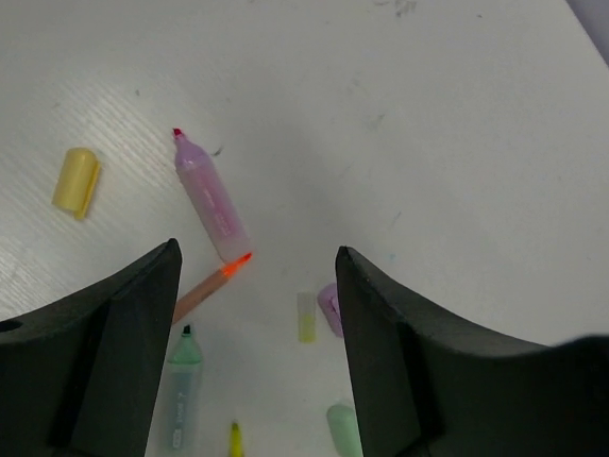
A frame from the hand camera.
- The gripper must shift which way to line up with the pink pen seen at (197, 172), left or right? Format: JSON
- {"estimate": "left"}
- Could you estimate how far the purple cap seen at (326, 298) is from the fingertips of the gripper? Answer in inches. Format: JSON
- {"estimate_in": 7.8}
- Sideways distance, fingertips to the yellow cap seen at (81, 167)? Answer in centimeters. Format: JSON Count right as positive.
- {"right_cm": -11.8}
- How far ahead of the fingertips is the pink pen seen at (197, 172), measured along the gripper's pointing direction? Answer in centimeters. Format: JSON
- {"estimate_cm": 13.0}
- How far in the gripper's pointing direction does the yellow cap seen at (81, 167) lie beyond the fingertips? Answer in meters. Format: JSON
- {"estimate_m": 0.102}
